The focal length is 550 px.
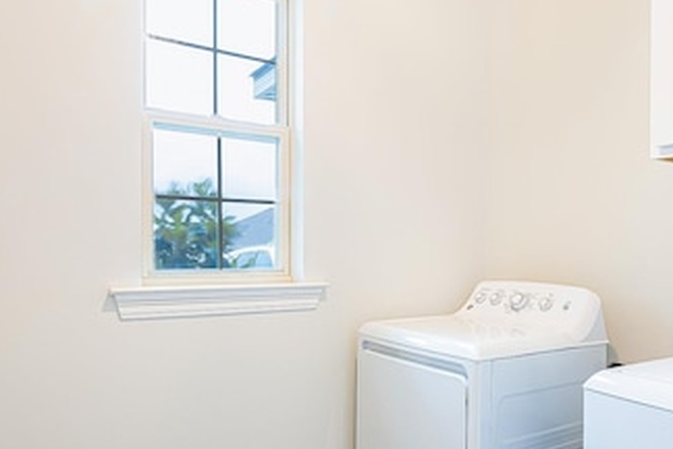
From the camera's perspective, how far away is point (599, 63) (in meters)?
2.09

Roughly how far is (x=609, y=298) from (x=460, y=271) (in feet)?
2.24

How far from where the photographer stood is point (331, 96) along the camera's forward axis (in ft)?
7.14

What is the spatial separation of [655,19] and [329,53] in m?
1.12

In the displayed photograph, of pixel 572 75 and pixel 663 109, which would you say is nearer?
pixel 663 109

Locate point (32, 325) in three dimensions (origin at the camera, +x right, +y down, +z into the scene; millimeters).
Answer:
(-864, 299, 1596)

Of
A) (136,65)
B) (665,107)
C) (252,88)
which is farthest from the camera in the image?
(252,88)

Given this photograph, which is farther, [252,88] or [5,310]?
[252,88]

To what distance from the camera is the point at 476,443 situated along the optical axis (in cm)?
148

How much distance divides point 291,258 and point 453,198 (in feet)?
2.75

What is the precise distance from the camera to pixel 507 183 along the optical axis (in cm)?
247

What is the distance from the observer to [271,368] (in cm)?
196

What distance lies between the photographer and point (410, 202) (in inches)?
92.4

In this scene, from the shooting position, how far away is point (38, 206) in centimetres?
164

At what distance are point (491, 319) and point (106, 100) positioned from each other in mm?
1534

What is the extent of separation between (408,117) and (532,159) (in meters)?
0.57

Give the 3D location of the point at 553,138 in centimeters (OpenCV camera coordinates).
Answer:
(91, -34, 226)

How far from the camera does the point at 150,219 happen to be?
1871 mm

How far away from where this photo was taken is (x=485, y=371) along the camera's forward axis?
150 centimetres

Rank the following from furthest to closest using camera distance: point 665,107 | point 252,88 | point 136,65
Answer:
point 252,88 → point 136,65 → point 665,107

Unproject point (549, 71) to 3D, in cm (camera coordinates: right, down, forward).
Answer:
(89, -62, 230)

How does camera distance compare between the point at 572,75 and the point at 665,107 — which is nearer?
the point at 665,107

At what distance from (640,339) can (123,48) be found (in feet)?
6.50
